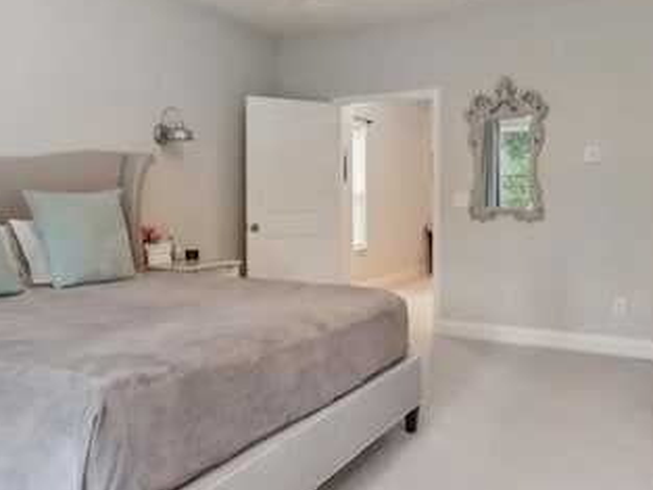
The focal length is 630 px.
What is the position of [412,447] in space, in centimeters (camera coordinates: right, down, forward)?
(39, 91, 292)

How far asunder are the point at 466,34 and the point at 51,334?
415 cm

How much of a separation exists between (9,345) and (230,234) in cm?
352

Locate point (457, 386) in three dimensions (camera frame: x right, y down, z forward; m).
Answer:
(0.78, 0.84, 3.85)

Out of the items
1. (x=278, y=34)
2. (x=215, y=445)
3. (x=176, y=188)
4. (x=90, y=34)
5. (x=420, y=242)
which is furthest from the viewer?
(x=420, y=242)

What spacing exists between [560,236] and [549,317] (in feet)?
2.05

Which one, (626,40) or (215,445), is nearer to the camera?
(215,445)

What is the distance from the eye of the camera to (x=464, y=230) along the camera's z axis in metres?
5.19

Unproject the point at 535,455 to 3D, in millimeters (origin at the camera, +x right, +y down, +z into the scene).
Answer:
(915, 920, 2846)

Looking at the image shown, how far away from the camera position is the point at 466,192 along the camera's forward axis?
5144mm

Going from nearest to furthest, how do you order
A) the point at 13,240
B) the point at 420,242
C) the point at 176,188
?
1. the point at 13,240
2. the point at 176,188
3. the point at 420,242

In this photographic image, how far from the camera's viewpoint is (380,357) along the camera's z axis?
2739mm

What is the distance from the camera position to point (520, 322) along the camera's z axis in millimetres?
4977

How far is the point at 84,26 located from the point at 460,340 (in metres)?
3.54

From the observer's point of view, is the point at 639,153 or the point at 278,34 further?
the point at 278,34

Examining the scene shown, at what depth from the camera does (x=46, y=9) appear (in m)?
3.66

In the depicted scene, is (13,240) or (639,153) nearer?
(13,240)

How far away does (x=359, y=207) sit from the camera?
7.59 metres

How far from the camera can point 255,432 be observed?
1945 mm

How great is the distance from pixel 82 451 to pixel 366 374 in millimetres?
1393

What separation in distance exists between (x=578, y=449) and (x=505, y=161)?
8.60 ft

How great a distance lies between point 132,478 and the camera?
4.89 feet

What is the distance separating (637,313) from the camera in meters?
4.58
